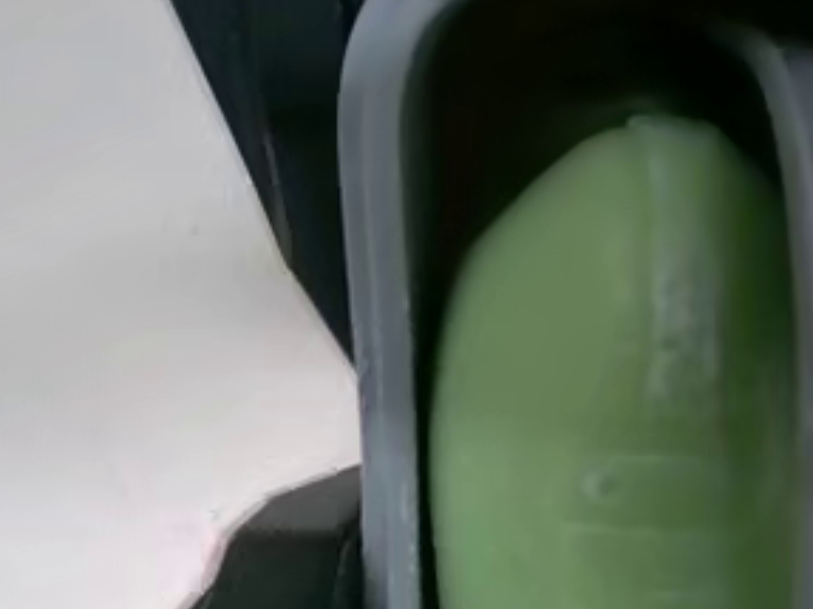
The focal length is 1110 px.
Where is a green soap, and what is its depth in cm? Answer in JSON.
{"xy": [616, 355], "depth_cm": 5.8}
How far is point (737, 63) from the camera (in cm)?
6.4
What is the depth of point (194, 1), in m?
0.069
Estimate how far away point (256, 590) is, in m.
0.067
